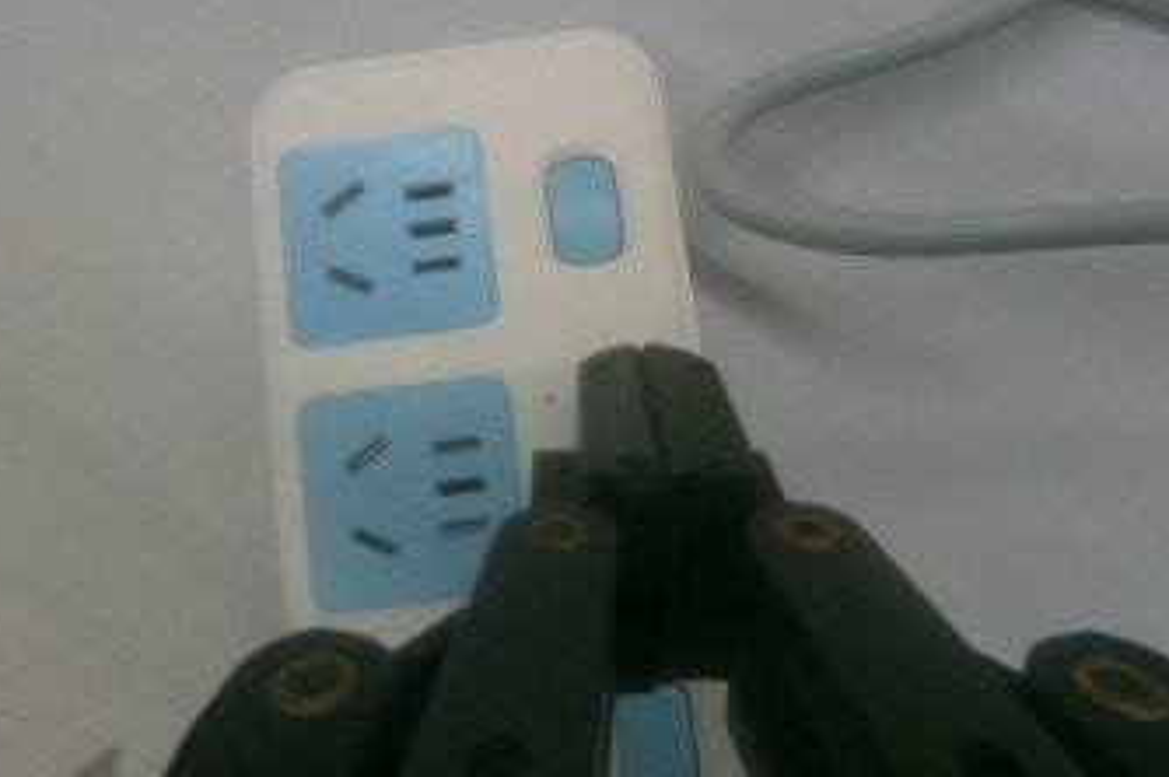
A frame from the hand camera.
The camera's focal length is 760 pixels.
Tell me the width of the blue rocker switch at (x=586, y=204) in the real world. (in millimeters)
11 millimeters.
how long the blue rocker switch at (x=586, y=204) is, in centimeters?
1.8 centimeters.
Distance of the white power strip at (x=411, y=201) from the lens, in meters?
0.125 meters.
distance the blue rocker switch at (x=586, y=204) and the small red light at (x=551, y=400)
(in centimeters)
3.3 centimeters.
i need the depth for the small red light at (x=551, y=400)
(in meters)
0.122 meters.
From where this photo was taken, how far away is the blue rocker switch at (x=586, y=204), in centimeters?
12.5 centimeters.
